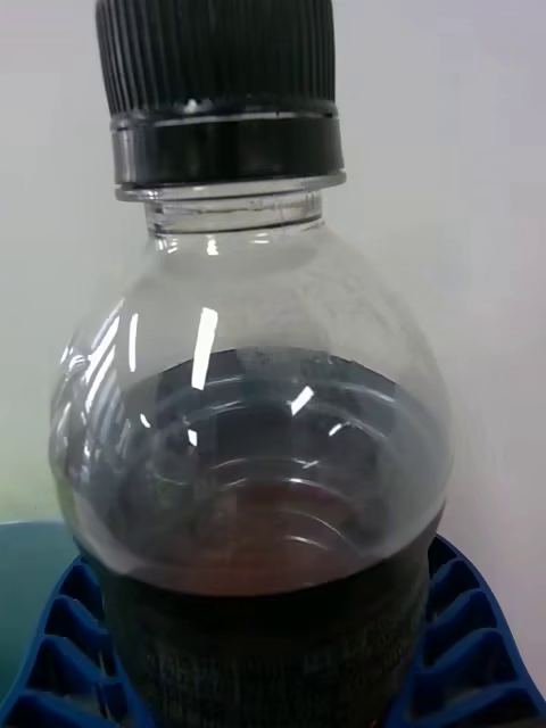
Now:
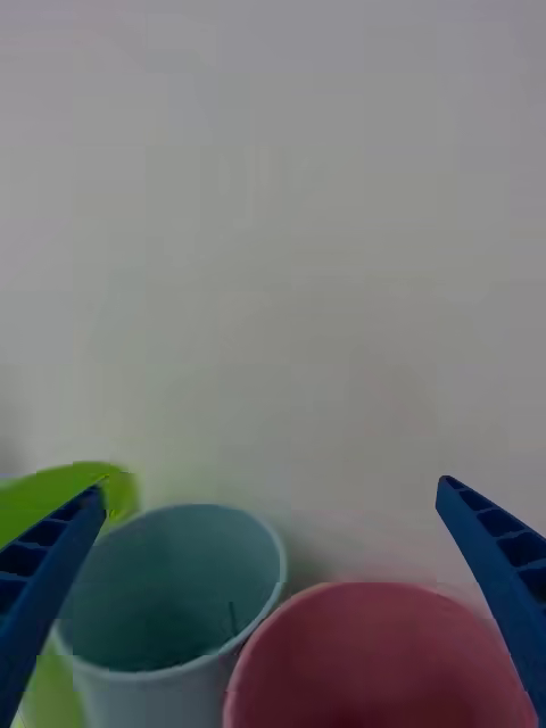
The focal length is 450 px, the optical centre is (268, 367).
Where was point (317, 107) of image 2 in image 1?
out of view
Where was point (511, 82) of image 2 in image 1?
out of view
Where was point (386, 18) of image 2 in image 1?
out of view
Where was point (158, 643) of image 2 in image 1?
out of view
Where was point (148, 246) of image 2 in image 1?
out of view
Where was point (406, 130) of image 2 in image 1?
out of view
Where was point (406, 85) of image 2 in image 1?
out of view
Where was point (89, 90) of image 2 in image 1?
out of view
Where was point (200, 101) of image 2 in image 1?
out of view
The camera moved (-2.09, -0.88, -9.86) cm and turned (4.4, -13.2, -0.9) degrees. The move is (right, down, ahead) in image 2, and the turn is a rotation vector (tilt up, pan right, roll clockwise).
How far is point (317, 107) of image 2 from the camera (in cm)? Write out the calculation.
Match in image 1: out of view, so can't triangulate
Depth by eye ~ 29.2 cm
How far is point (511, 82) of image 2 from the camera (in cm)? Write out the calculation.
Match in image 1: out of view, so can't triangulate
Depth by eye ~ 24.4 cm
